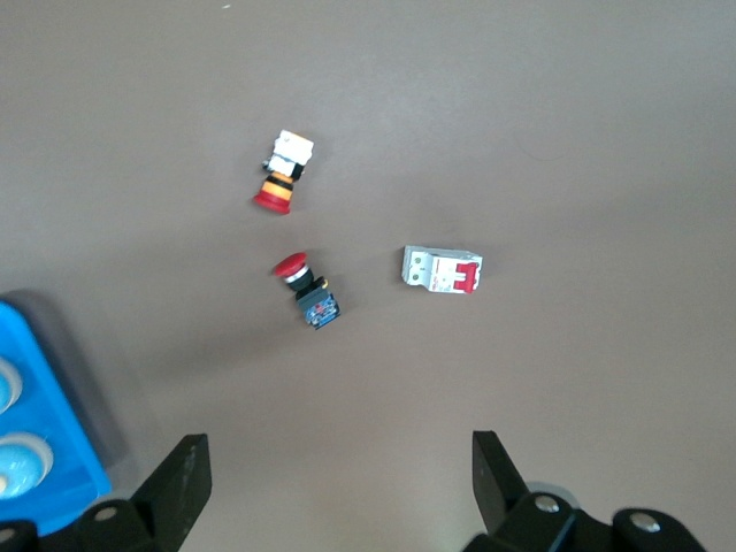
distance from camera to the surface at (125,451)?
a: 29.1 centimetres
b: 88.0 centimetres
c: 153.1 centimetres
d: 50.6 centimetres
d
How far apart, point to point, are the surface at (434,250) and the surface at (125,451)?
a: 22.8 centimetres
b: 41.8 centimetres
b
How far does the camera sit from the surface at (188,252)?
a: 46.4 centimetres
b: 29.2 centimetres
a
What's the distance to the surface at (426,484) from the camera position?
a: 36.3 centimetres
b: 57.5 centimetres
b
From the camera, how far is the surface at (79,397)?
a: 48.3 centimetres
b: 100.2 centimetres
a
What distance separates the surface at (188,252) from the surface at (426,484)?
a: 41.1 centimetres
b: 82.9 centimetres
c: 20.4 centimetres
d: 10.1 centimetres
a
